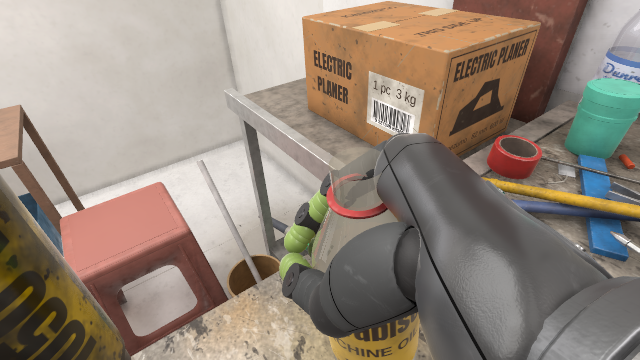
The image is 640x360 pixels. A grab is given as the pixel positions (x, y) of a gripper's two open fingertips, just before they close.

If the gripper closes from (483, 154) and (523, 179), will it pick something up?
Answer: Yes

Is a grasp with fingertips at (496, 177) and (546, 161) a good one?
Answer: Yes

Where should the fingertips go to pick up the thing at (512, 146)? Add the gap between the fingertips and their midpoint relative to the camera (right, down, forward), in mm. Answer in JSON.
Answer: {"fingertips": [[480, 154], [545, 171]], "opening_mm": 75, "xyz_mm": [243, -22, 418]}

